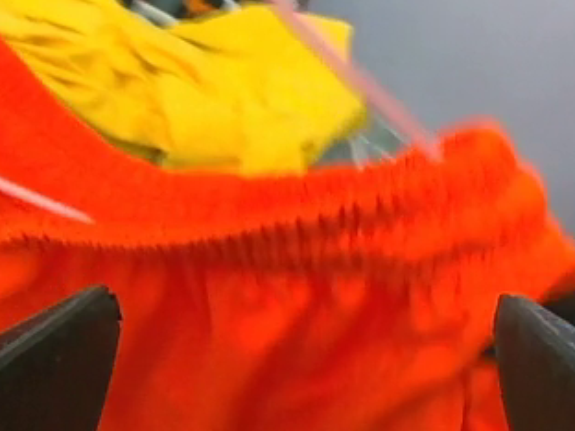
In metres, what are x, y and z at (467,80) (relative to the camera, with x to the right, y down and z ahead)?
(0.194, -0.146, 0.766)

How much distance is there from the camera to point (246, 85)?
0.639 m

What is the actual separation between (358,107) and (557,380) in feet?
1.764

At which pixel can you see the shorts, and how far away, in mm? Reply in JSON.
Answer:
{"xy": [301, 384], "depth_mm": 259}

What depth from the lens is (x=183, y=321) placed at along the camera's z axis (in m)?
0.248

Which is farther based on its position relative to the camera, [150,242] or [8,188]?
[8,188]

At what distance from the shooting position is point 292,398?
0.264m

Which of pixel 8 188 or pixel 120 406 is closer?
pixel 8 188

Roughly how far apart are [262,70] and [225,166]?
0.123 metres

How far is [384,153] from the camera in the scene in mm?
777

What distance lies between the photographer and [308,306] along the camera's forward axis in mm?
234

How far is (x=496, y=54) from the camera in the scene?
72.8 cm

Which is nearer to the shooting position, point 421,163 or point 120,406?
point 421,163

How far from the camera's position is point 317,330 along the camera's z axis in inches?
9.49

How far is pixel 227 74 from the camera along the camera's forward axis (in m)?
0.651

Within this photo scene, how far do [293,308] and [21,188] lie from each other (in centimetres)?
10.1

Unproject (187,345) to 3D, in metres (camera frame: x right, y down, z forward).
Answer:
(-0.034, 0.045, 0.253)

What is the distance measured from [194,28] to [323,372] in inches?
18.90
